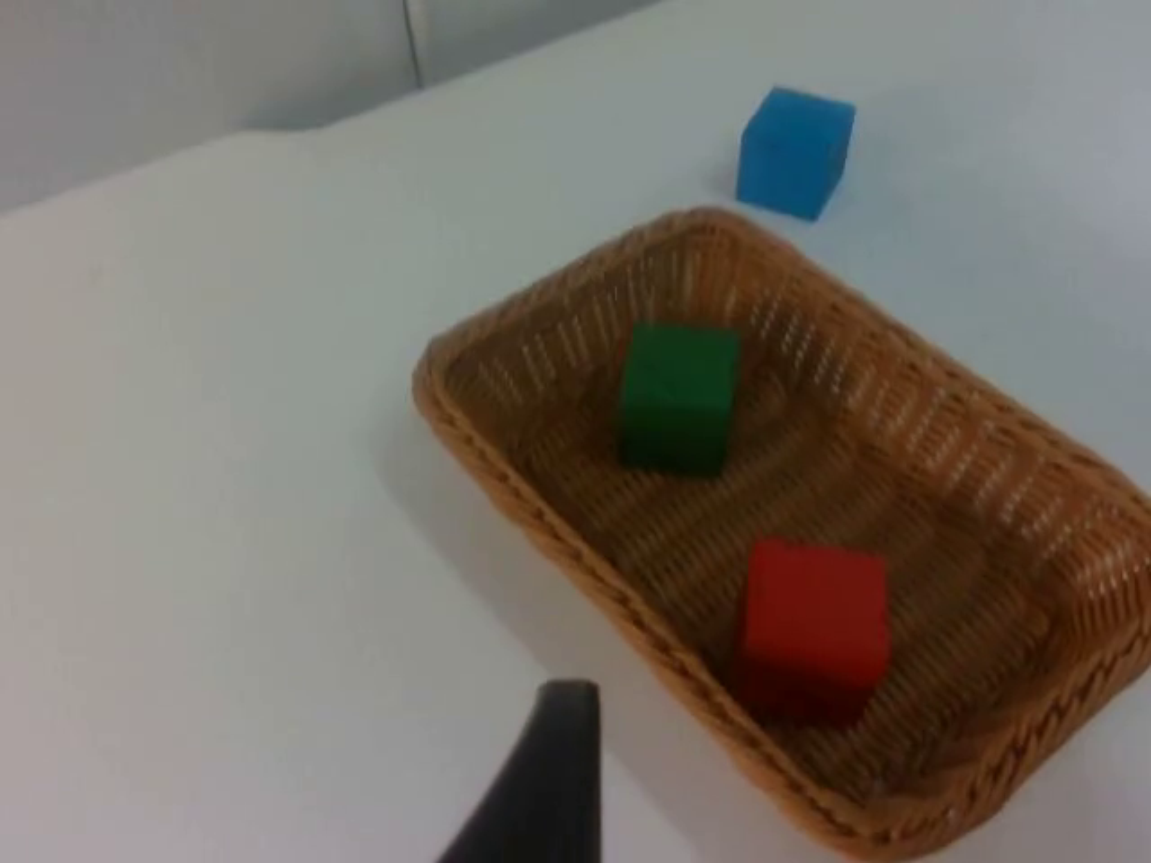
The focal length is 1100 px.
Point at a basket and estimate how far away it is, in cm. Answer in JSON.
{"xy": [486, 450], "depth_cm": 45.5}
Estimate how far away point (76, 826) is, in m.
0.427
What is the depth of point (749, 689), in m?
0.420
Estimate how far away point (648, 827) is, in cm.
41.8
